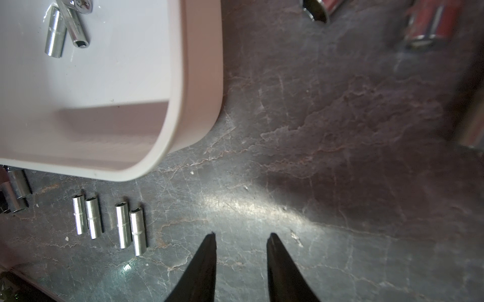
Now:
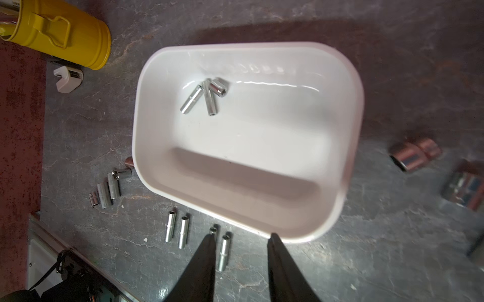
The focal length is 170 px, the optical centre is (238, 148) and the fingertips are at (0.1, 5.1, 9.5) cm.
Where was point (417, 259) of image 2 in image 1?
[374, 167]
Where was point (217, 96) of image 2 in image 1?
[82, 16]
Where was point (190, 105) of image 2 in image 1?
[56, 42]
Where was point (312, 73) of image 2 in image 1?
out of view
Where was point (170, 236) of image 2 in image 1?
[83, 227]
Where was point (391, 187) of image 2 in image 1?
[319, 63]
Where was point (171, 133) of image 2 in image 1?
[50, 90]
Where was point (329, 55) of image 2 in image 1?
out of view
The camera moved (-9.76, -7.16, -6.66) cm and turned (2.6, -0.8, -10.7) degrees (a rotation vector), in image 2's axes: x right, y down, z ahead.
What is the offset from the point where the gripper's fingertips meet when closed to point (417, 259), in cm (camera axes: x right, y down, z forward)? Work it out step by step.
In image 1: (374, 167)
Lens distortion: small, but non-square pixels can throw off triangulation
Depth ≈ 16.9 cm
Right of the camera ≈ 17.9 cm
Down from the camera ≈ 10.3 cm
From the fingertips = (right, down, depth) - fingertips = (17.9, 10.3, 16.9) - (0.1, 5.1, 9.5) = (17.8, 5.2, 7.4) cm
If I closed now, would that point be between the fingertips? no
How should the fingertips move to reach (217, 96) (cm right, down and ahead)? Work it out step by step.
In image 1: (82, 16)
Lens distortion: small
Corrected for the turn = (82, 16) rotated by (-2.6, 0.8, 10.7) degrees = (117, 5)
Shift in x = 117 - 217 = -100 px
Pixels from centre = 117 - 238 = -121 px
Depth = (focal length × move right - pixels from centre × move ahead) / shift = (170 × (-9.76) - (-121) × (-6.66)) / (-100) = (-1659.2 - 805.86) / (-100) = -2465.06 / (-100) = 24.7 cm
Right of the camera ≈ -3.1 cm
Down from the camera ≈ -7.0 cm
From the fingertips = (right, down, depth) - fingertips = (-3.1, -7.0, 24.7) - (0.1, 5.1, 9.5) = (-3.2, -12.1, 15.2) cm
If I closed now, would that point be between the fingertips? no
